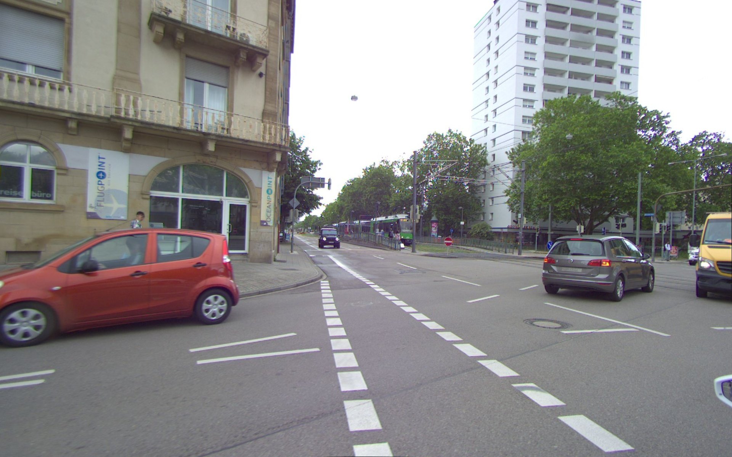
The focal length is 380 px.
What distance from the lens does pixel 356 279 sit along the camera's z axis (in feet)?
37.9

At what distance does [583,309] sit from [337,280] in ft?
21.2

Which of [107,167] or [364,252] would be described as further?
[364,252]

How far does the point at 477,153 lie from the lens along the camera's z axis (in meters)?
69.3

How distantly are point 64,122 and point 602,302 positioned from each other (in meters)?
15.7

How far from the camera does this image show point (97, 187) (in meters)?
12.3

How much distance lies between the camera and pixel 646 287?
1064cm

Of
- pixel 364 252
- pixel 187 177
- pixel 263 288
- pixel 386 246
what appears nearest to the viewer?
pixel 263 288

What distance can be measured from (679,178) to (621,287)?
185 feet

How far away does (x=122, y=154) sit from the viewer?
41.7ft

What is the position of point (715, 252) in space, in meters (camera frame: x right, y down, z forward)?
(8.62, 0.51, 9.34)

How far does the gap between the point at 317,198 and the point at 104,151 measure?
116ft

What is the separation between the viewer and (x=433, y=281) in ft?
37.3

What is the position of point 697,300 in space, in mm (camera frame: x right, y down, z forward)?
(7555, 1533, 8630)

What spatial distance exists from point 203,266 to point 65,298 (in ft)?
5.97

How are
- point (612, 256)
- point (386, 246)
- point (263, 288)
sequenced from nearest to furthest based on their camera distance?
point (263, 288)
point (612, 256)
point (386, 246)

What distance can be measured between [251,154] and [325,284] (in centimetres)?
758

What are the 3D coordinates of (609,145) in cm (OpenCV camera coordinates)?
(2897, -987, 4510)

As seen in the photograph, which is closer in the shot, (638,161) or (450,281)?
(450,281)

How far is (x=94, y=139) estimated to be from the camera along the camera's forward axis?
1230cm

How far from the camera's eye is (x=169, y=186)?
1385 centimetres

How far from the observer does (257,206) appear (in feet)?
51.2

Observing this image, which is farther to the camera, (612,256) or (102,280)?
(612,256)
